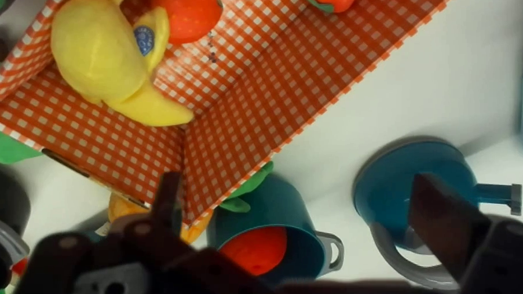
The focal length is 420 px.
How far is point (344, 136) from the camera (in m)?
0.437
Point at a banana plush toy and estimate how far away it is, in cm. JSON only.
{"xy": [108, 53], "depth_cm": 24.1}
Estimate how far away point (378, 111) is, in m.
0.423
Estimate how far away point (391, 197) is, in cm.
43.2
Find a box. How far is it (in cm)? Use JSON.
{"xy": [260, 76], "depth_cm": 35.4}
